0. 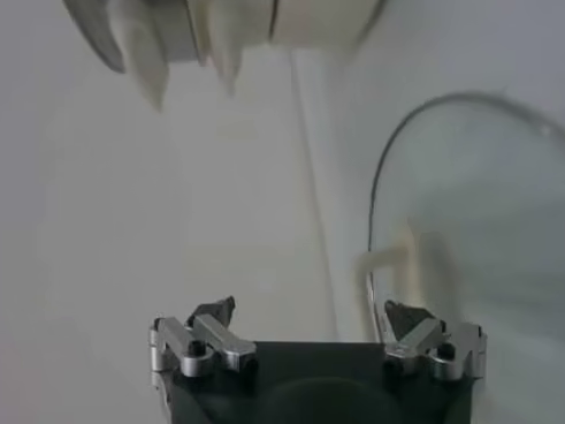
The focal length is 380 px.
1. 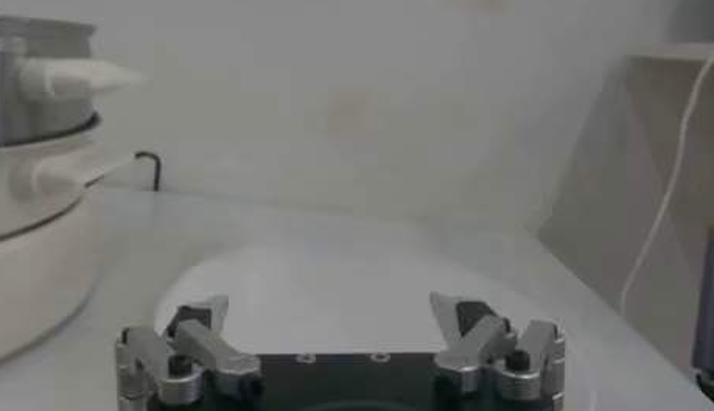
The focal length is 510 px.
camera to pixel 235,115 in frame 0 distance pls 0.613 m.
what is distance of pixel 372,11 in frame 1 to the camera 0.660 m.
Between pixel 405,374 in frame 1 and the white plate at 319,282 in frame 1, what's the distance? 0.331 m.
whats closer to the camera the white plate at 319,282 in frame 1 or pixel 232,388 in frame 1 Pixel 232,388 in frame 1.
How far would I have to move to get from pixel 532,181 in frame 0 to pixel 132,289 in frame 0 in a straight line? 0.532 m.
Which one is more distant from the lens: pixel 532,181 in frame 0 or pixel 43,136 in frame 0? Pixel 43,136 in frame 0.
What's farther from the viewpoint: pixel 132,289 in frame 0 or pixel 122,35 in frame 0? Pixel 132,289 in frame 0.
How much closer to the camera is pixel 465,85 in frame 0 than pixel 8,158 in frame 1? 0.063 m.
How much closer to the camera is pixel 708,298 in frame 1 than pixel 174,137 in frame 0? 0.143 m.
